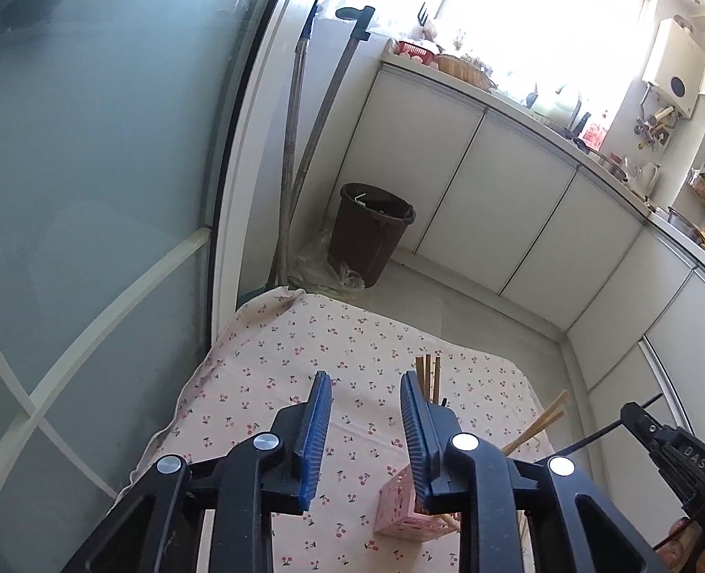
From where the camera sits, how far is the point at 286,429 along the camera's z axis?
8.4 cm

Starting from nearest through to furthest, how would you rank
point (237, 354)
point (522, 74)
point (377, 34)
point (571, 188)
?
point (237, 354), point (377, 34), point (571, 188), point (522, 74)

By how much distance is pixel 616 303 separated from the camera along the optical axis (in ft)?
3.127

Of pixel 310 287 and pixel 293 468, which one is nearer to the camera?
pixel 293 468

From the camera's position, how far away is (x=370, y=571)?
250 millimetres

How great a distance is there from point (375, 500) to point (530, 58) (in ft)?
6.282

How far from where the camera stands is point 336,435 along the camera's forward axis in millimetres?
389

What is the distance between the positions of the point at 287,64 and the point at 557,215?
3.677 ft

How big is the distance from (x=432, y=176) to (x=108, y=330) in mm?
1115

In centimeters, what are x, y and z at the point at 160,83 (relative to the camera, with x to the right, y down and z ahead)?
(-13.6, -14.4, 16.3)

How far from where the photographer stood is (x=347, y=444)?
383 mm

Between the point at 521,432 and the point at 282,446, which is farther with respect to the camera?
the point at 521,432

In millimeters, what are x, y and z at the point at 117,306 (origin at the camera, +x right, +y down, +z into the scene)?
(-195, 14, 214)

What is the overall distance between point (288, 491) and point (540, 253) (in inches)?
51.72

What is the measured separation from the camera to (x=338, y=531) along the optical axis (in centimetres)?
28.4

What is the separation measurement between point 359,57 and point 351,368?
83.3 cm

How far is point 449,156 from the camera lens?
1049mm

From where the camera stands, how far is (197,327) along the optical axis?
40.5 cm

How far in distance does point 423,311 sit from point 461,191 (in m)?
0.466

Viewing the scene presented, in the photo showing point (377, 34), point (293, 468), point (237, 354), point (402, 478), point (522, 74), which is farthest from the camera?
point (522, 74)

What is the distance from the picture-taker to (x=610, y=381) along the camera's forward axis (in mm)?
830

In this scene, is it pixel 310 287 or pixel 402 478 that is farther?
pixel 310 287

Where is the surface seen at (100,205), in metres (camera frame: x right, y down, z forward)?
(-0.171, -0.057, 0.164)
